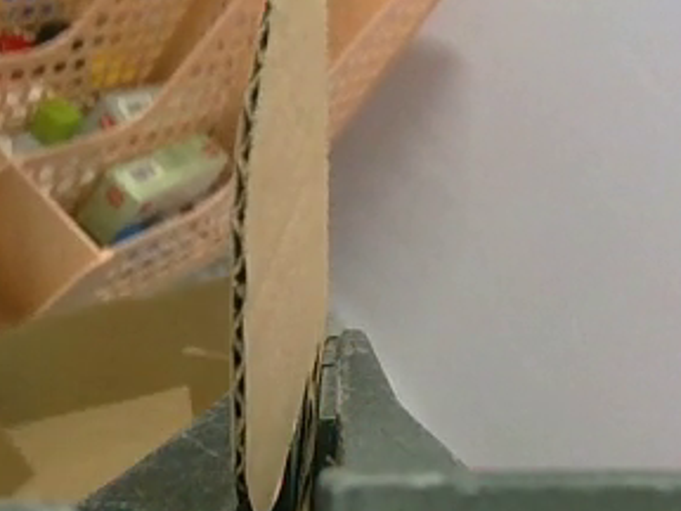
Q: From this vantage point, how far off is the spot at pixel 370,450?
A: I'd estimate 9.3 cm.
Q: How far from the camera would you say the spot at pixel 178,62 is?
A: 77.2 cm.
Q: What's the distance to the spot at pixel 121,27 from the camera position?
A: 69.6 cm from the camera.
